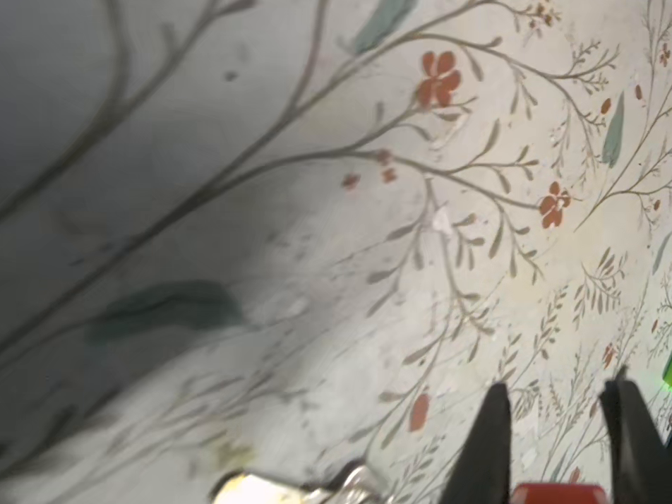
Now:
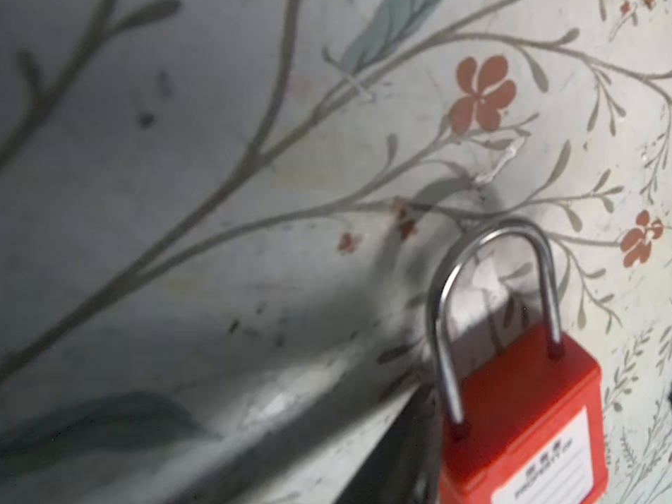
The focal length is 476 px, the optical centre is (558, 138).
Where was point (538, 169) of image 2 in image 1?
[477, 139]
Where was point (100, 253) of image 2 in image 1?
[194, 168]
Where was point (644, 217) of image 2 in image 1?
[555, 187]
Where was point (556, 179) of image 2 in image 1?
[490, 149]
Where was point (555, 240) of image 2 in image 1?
[491, 198]
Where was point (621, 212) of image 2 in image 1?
[538, 181]
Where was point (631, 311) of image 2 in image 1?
[550, 267]
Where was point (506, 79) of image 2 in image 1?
[454, 69]
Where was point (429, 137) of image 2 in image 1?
[404, 106]
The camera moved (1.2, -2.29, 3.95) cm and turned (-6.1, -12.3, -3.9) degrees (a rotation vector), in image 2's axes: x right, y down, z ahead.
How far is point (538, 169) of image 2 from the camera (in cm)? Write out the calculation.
In image 1: (477, 139)
Lens distortion: small
With the camera's turn undone = (477, 139) rotated by (6.1, 12.3, 3.9) degrees = (582, 86)
Parallax in y = 86 − 169 = -83 px
Pixels from centre = 86 − 138 = -52 px
Depth = (focal length × move down − pixels from centre × move ahead) / parallax = (476 × (-2.29) − (-52) × 3.95) / (-83) = (-1090.04 − (-205.4)) / (-83) = -884.64 / (-83) = 10.7 cm
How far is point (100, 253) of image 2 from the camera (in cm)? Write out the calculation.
In image 1: (194, 168)
Lens distortion: small, but non-square pixels can throw off triangulation
Depth ≈ 6.2 cm
